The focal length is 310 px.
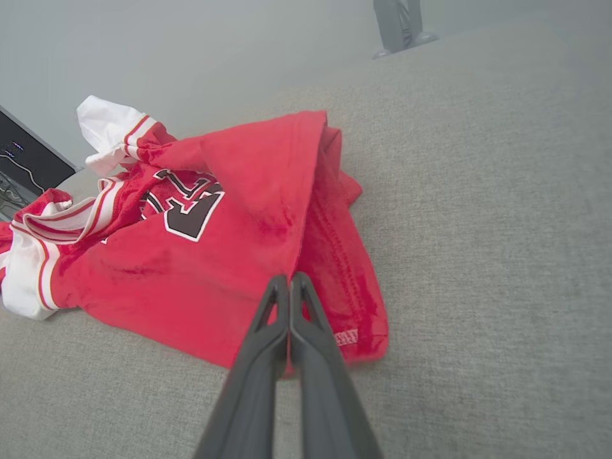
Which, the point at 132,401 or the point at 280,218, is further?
the point at 132,401

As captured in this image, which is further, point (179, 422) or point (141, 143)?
point (141, 143)

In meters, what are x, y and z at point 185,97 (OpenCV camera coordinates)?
(-0.259, -0.285, 0.660)

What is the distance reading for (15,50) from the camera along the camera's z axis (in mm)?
600

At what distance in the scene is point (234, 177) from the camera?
153 mm

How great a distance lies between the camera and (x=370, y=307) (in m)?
0.141

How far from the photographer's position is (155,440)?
0.163 m

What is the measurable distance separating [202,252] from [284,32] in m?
0.486

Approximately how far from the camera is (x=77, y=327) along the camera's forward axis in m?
0.240

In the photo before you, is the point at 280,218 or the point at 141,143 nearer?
the point at 280,218

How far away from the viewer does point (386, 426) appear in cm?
13.0

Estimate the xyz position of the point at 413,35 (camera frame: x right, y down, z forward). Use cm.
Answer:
(17.5, -31.6, 51.9)

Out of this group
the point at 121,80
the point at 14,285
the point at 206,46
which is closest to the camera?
the point at 14,285

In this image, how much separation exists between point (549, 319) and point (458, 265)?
40mm

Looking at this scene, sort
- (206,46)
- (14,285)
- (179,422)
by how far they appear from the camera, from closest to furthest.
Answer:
1. (179,422)
2. (14,285)
3. (206,46)

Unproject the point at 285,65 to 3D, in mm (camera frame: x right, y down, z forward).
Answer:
(-37, -303, 577)

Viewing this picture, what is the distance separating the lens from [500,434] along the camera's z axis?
115 mm

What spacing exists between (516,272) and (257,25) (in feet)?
1.816

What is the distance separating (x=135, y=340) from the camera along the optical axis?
205mm

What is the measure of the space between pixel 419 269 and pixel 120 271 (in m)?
0.202

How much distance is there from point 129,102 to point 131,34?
0.171 metres

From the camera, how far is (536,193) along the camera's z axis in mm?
160

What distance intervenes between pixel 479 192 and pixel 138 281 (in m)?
0.222
